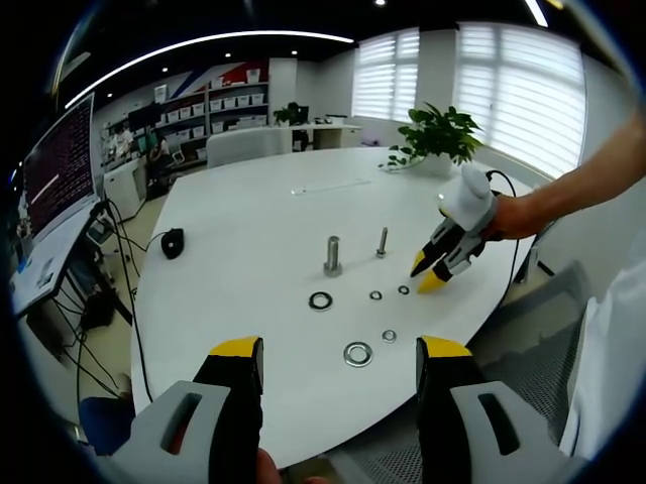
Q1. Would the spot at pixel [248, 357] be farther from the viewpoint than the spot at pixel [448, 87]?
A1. no

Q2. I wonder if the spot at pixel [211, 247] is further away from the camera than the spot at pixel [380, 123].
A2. no

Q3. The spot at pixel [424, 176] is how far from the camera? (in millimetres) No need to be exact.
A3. Approximately 892 mm.

